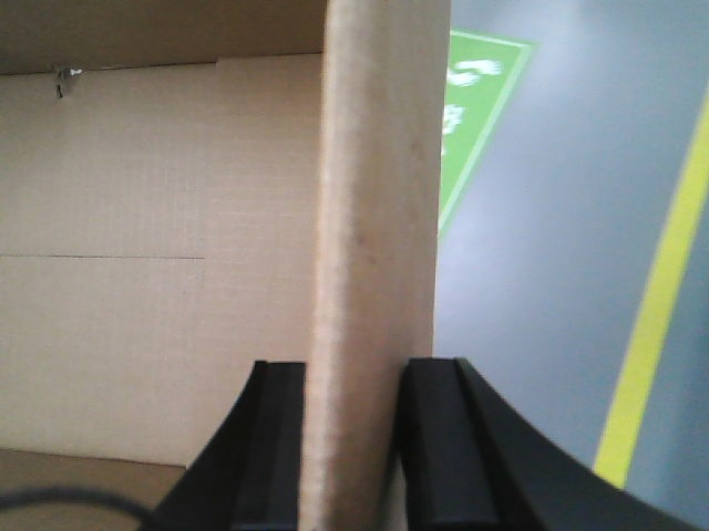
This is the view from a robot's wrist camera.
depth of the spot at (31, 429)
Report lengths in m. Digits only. 0.356
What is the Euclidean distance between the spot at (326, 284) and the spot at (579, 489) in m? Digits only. 0.043
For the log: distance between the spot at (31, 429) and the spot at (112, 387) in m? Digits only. 0.067
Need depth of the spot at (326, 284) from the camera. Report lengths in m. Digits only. 0.083
